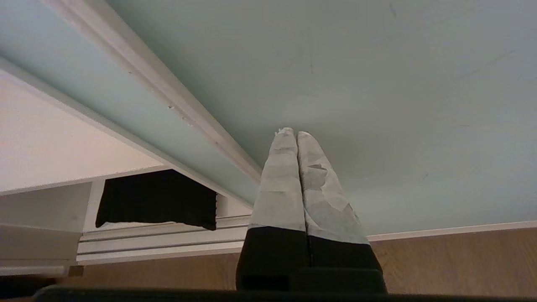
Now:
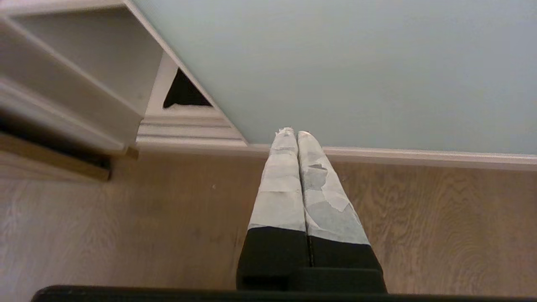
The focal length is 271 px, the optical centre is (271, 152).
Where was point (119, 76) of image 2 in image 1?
[46, 209]
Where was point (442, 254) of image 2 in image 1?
out of view
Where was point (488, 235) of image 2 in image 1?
out of view
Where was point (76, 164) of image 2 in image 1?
out of view
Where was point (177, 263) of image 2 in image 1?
out of view
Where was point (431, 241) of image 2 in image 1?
out of view
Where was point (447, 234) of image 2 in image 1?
out of view
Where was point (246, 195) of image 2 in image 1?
hidden
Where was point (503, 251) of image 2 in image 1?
out of view
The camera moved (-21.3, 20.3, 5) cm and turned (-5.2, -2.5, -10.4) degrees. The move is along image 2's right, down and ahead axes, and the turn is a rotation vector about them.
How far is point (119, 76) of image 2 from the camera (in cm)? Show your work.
In image 1: (46, 209)
Lens distortion: small
Corrected for the turn = (46, 209) rotated by (5.2, 2.5, 10.4) degrees = (63, 144)
Disparity in y = 144 - 76 = 68 px
Pixels from centre = 144 - 152 = -8 px
Depth = (focal length * move down - pixels from centre * move ahead) / disparity = (271 * 20.3 - (-8) * 5) / 68 = (5501.3 - (-40)) / 68 = 5541.3 / 68 = 81.5 cm
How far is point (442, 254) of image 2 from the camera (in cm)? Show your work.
In image 1: out of view, so can't triangulate
Estimated depth ~ 68.8 cm
